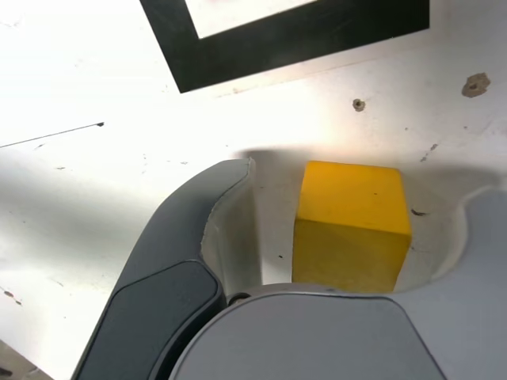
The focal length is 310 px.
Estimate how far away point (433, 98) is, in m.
0.11
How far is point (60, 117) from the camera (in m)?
0.16
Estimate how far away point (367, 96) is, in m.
0.12
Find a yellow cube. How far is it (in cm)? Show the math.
Pixel: (352, 233)
Edge pixels: (295, 222), (411, 233)
Size in pixels = sqrt((411 - 295)**2 + (233 - 222)**2) = 117 px
Physical size ~ 3.9 cm
Depth = focal length * physical size / size in pixels = 310 * 3.9 / 117 = 10.3 cm
